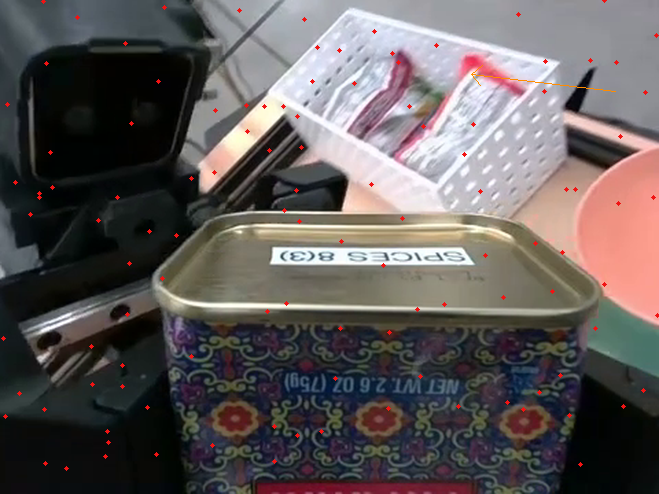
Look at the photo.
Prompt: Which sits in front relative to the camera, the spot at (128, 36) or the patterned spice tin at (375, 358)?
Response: The patterned spice tin at (375, 358)

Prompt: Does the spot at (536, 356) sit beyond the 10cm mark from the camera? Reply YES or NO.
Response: NO

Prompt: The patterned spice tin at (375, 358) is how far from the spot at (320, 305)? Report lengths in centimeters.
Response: Roughly 1.1cm

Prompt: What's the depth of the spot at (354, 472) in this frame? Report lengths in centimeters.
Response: Roughly 6.8cm

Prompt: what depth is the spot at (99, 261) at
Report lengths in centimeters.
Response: Roughly 13.3cm

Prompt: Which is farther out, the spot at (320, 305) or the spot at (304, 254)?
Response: The spot at (304, 254)

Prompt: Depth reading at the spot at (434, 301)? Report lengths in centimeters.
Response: Roughly 6.4cm

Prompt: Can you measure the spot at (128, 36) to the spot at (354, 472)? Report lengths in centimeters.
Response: Roughly 11.4cm

